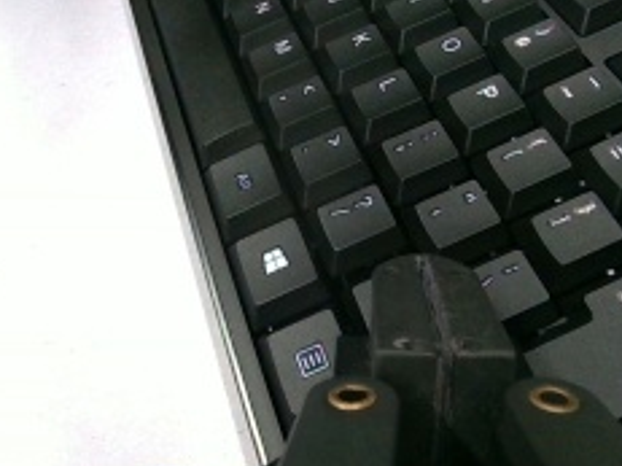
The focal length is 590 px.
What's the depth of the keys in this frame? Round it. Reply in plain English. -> That's 0.14 m.
